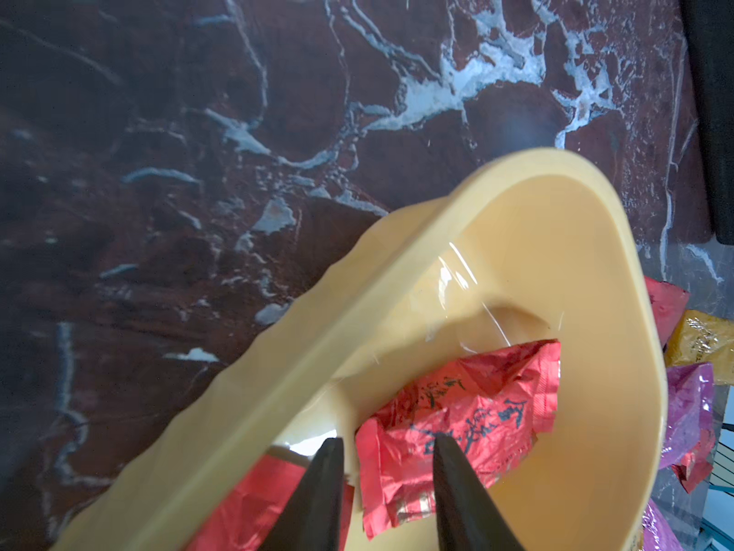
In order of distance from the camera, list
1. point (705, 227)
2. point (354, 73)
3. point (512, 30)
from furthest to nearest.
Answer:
1. point (705, 227)
2. point (512, 30)
3. point (354, 73)

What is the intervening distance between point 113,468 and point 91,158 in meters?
0.084

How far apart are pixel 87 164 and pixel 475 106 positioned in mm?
143

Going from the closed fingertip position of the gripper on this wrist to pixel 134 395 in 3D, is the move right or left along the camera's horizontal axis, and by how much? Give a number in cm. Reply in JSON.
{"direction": "left", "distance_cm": 7.6}

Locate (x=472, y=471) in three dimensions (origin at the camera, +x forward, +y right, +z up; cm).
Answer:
(7.5, 2.6, -4.5)

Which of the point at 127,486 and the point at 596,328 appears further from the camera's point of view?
the point at 596,328

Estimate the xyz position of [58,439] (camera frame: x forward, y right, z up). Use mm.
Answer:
(92, -85, -43)

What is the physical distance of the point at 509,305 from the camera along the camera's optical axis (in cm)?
14.8

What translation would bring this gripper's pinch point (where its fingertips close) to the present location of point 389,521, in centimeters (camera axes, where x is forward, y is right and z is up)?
(2.8, 0.3, -4.2)

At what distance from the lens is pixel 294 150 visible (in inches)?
4.27

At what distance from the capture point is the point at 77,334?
9.1 centimetres

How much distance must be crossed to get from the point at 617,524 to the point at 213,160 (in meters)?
0.205

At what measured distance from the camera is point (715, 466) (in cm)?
44.1

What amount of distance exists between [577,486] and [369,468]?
10.3cm

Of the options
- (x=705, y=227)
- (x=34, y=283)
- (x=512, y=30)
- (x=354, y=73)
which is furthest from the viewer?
(x=705, y=227)

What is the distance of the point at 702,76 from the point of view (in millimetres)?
222

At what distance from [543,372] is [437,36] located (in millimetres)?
143

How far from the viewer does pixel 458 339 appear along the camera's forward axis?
0.483 ft

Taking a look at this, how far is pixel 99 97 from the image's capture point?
86 mm

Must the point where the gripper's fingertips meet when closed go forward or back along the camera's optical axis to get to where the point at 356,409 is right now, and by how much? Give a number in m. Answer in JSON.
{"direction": "forward", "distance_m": 0.032}

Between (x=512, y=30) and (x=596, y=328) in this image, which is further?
(x=512, y=30)

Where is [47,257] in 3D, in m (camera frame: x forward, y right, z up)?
(0.086, -0.083, 0.004)

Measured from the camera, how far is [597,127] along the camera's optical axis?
183 millimetres

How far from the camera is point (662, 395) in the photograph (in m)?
0.118

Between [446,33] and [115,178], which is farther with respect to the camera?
[446,33]

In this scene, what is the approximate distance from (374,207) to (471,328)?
74 mm

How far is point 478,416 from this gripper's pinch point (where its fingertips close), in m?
0.045
